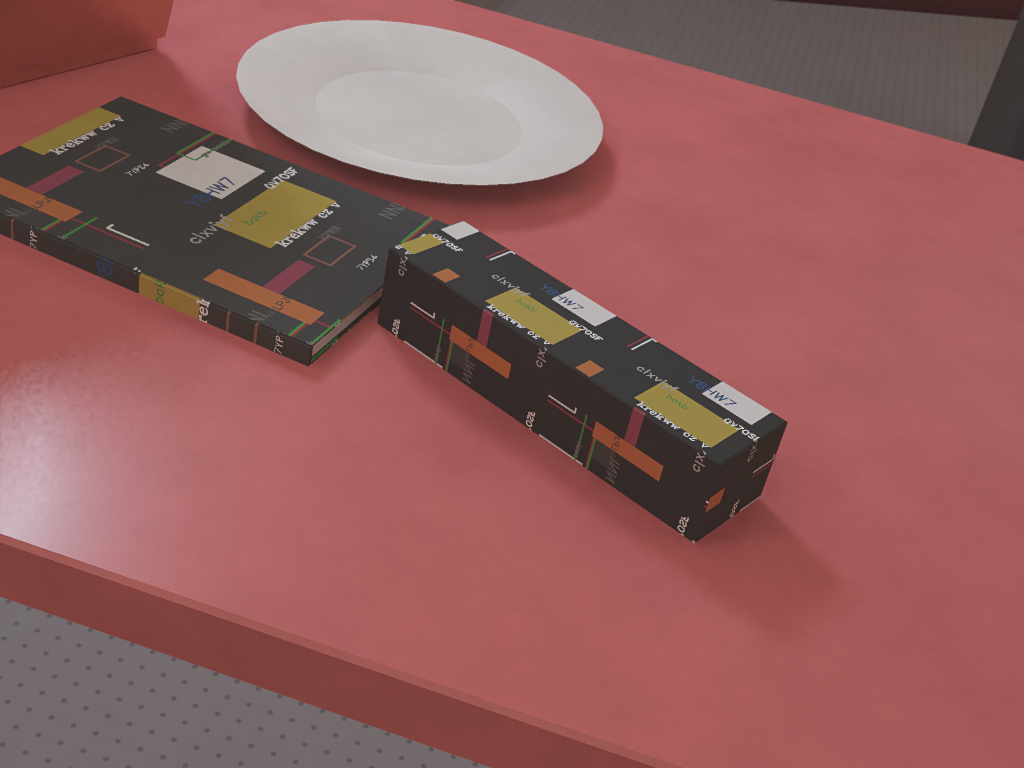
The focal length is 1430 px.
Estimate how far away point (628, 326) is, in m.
0.597
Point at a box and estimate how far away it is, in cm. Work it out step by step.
Pixel: (581, 378)
Opposite edges: (387, 263), (760, 494)
Size in pixels = sqrt((760 - 387)^2 + (494 - 263)^2) = 439 px
Physical size: about 18.6 cm
Depth = focal length * physical size / size in pixels = 1430 * 18.6 / 439 = 60.6 cm
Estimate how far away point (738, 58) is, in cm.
333.6
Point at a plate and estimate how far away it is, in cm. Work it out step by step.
Pixel: (419, 102)
Opposite edges: (238, 66), (601, 138)
Size in pixels = sqrt((601 - 238)^2 + (138 - 66)^2) = 370 px
Physical size: about 20.5 cm
Depth = focal length * physical size / size in pixels = 1430 * 20.5 / 370 = 79.2 cm
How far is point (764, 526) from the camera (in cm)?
57.0
